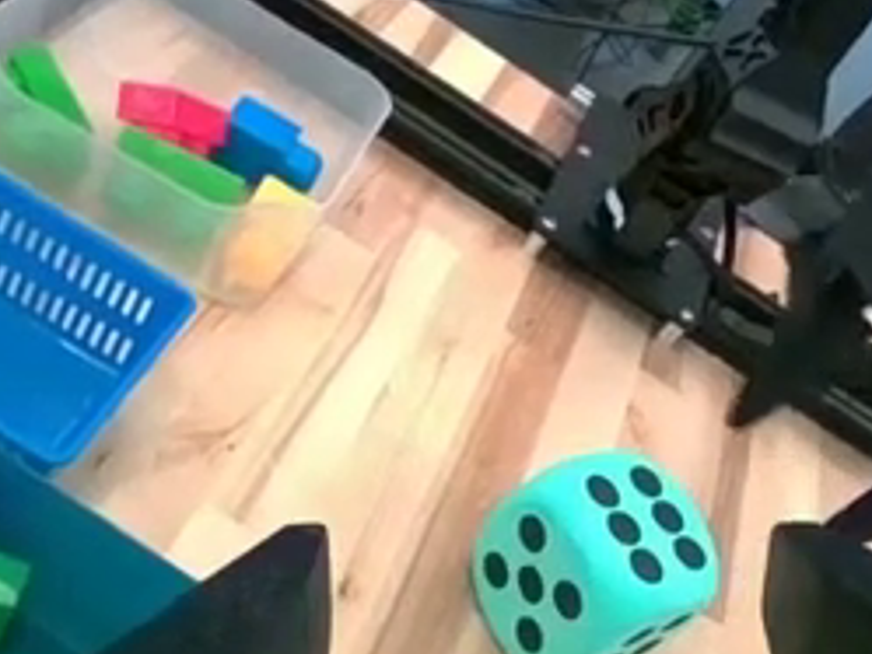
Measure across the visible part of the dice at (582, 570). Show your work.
Real size ≈ 10.9 cm
Opposite edges: (488, 627), (695, 503)
Apparent size = √((695 − 488)² + (627 − 503)²) = 241 px
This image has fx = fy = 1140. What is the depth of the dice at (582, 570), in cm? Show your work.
Distance = focal length × real size / apparent size = 1140 × 10.9 / 241 = 51.6 cm
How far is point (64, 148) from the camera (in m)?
0.53
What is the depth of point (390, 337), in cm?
61.7
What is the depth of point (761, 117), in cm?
64.3
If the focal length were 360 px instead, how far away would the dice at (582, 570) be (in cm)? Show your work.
Distance = focal length × real size / apparent size = 360 × 10.9 / 241 = 16.3 cm
